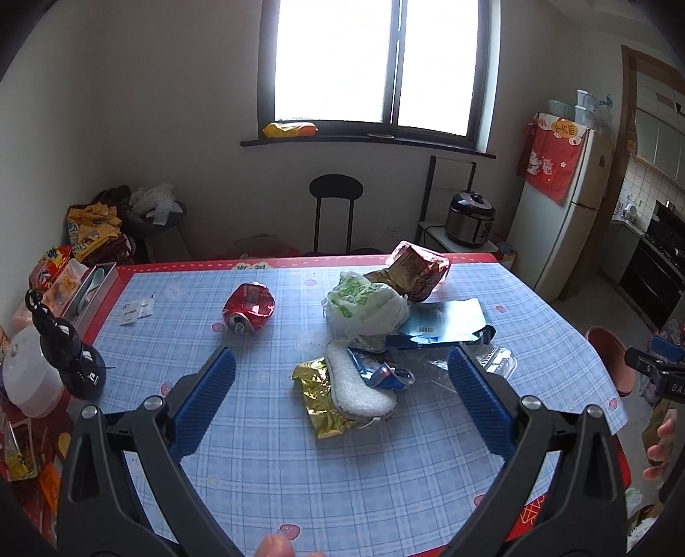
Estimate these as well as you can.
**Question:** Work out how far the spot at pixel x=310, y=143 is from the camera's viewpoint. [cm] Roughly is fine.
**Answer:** approximately 115 centimeters

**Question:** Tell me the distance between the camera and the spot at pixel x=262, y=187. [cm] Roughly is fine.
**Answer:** approximately 121 centimeters

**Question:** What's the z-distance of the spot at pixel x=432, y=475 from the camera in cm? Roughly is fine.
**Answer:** approximately 26 centimeters

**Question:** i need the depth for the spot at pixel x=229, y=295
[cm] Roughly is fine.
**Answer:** approximately 53 centimeters

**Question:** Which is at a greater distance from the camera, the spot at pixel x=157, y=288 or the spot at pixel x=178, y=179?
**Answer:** the spot at pixel x=178, y=179

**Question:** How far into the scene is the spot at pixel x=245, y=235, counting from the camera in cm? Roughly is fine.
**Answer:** approximately 133 centimeters

